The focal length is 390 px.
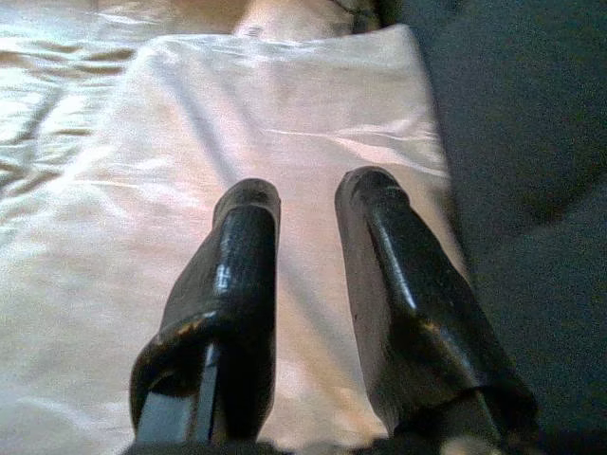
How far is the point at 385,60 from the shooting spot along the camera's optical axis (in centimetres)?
41.5

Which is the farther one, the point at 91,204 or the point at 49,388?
the point at 91,204

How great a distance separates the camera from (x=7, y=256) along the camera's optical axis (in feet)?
0.951

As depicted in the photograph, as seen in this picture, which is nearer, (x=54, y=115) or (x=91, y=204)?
(x=91, y=204)

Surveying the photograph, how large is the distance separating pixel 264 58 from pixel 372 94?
0.132 metres

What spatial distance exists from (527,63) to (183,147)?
0.272m

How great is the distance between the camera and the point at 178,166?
33.2 cm

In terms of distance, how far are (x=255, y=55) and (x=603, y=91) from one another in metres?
0.340

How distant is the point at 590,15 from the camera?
0.605 ft

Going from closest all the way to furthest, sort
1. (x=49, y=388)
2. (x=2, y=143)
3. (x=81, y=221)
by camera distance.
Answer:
(x=49, y=388), (x=81, y=221), (x=2, y=143)

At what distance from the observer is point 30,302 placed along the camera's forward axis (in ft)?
0.860

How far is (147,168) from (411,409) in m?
0.321

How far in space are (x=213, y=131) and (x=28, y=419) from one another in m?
0.253

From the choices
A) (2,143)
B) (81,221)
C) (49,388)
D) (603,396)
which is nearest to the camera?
(603,396)

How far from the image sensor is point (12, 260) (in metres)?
0.286

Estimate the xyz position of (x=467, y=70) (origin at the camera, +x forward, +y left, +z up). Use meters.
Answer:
(0.308, -0.133, 0.126)

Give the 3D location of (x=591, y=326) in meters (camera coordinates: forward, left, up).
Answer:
(0.177, -0.135, -0.047)

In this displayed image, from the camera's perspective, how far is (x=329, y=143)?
346mm

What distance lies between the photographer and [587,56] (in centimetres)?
18.6

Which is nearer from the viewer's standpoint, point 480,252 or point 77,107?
point 480,252

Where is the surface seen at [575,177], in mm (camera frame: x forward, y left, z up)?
(198, -142, 25)

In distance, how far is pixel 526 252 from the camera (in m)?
0.232

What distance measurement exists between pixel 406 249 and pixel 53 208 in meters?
0.338
